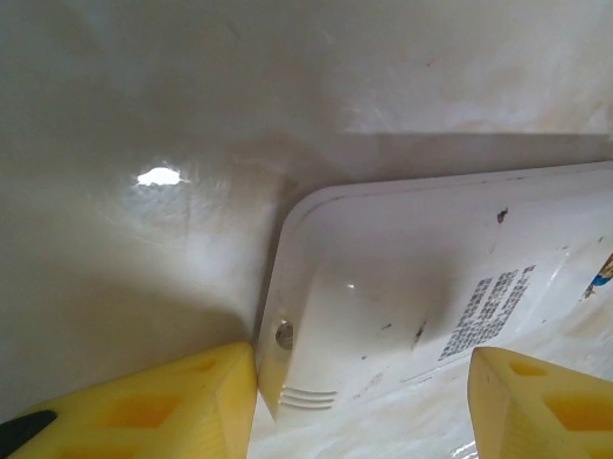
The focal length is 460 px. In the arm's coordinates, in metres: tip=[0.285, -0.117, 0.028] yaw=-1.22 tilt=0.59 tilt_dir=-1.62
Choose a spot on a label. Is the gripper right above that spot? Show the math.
Label: pixel (480, 325)
Where the gripper would land: (364, 367)
Offset right in the image: about 0.029 m
Offset up in the image: about -0.002 m
Image right, in the arm's axes = (cos(yaw), sin(yaw)) = (cos(-1.22), sin(-1.22)) = (0.344, -0.939)
Image up, in the arm's axes = (-sin(yaw), cos(yaw)) = (0.939, 0.344)
Move = offset right * image right + offset up * image up = 0.029 * (0.344, -0.939) + (-0.002) * (0.939, 0.344) = (0.008, -0.028) m
New position = tip + move = (0.285, -0.117) + (0.008, -0.028) = (0.293, -0.145) m
Distance to move = sqrt(0.008^2 + (-0.028)^2) = 0.029 m
Lined up (within 0.02 m)? 0.029 >= 0.02, so no
